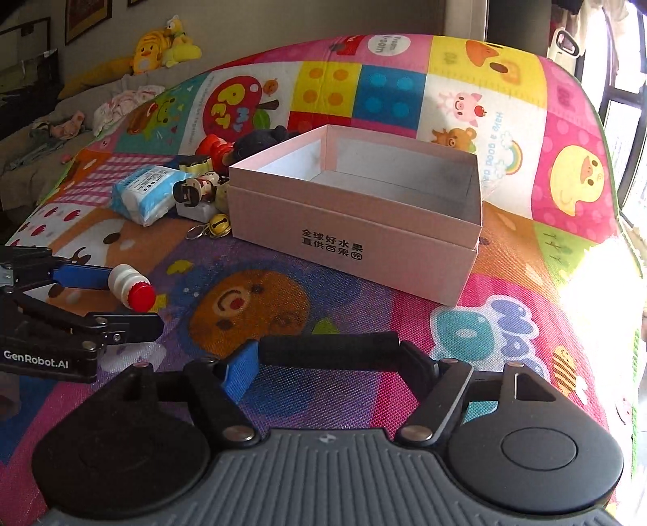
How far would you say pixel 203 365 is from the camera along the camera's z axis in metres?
0.091

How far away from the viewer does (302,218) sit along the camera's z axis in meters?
0.217

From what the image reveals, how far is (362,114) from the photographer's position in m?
0.400

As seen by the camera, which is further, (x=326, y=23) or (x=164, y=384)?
(x=326, y=23)

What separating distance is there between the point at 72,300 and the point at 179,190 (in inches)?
5.86

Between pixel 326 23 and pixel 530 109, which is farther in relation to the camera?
pixel 326 23

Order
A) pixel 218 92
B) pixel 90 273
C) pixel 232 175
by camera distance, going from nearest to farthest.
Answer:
pixel 90 273 → pixel 232 175 → pixel 218 92

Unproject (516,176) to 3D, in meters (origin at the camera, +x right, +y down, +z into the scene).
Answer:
(0.286, -0.146, 0.373)

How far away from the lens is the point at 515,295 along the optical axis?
219 mm

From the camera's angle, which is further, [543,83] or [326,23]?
[326,23]

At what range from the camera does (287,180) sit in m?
0.207

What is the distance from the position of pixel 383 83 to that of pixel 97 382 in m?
0.483

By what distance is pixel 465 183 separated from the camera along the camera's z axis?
319 mm

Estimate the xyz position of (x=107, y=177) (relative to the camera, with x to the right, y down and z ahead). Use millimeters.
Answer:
(-394, -173, 417)

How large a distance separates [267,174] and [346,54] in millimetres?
337

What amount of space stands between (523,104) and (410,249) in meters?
0.364

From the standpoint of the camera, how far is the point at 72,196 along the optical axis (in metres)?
0.359

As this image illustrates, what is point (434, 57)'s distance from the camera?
14.06 inches

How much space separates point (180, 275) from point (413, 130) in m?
0.361

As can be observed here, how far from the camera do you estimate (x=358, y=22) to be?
0.906 meters

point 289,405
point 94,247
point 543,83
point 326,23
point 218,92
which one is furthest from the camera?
point 326,23

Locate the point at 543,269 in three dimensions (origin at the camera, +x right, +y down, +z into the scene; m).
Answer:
(0.252, -0.004, 0.286)

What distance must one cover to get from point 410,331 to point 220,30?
154.3 centimetres
